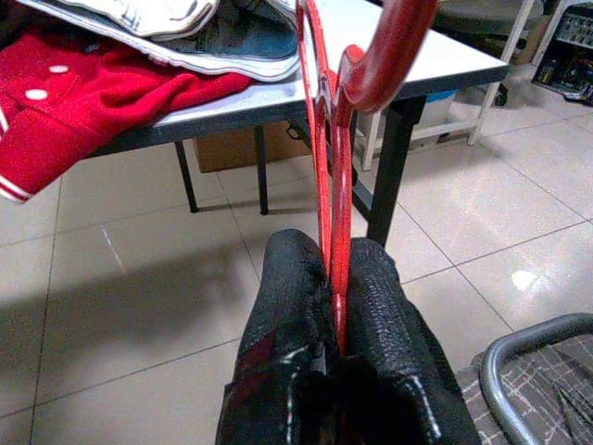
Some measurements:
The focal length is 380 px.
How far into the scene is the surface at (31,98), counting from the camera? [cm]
Approximately 23.0 cm
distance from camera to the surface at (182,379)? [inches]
Approximately 32.4 in
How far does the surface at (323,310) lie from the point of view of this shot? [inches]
Approximately 2.5 in
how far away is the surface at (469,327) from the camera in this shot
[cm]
Approximately 93.0 cm
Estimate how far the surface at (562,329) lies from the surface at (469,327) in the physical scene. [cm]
Approximately 51.2 cm
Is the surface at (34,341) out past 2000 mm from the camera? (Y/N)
N
